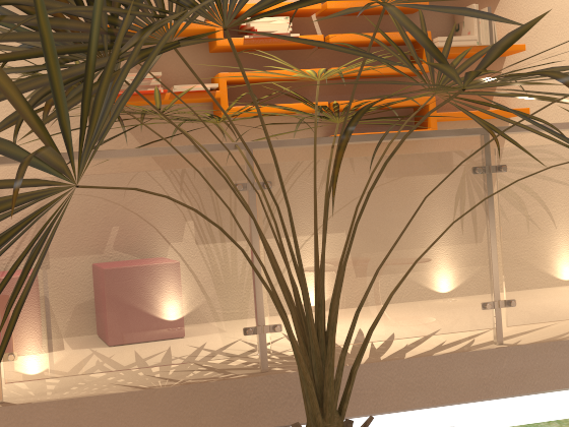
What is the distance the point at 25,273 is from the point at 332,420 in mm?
1279

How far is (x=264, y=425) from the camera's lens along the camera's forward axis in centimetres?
346

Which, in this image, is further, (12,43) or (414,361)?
(12,43)

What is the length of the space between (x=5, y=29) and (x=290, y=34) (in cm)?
253

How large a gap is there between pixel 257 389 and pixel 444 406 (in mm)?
797

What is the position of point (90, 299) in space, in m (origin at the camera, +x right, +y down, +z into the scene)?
(-0.72, 0.32, 3.32)

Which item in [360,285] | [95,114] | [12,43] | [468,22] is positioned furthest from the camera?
[468,22]

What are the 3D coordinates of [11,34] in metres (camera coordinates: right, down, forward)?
(-0.70, -0.46, 2.27)

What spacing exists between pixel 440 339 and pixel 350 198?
85 cm

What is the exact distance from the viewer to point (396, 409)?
11.8ft

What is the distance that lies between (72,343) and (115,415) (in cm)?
31

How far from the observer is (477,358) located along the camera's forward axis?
369 centimetres

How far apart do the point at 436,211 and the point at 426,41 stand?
6.72ft

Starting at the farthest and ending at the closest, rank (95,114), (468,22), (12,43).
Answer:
(468,22) > (12,43) > (95,114)

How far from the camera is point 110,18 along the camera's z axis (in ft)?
7.66

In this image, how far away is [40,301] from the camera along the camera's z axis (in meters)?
3.27

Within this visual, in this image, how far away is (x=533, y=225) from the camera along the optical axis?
378cm

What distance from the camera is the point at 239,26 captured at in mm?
4790

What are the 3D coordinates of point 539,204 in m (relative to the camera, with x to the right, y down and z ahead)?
(1.05, -0.04, 3.79)

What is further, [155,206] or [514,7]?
[514,7]

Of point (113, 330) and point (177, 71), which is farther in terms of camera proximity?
point (177, 71)

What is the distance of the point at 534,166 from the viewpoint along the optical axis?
3782 millimetres

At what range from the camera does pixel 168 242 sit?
3.39 m
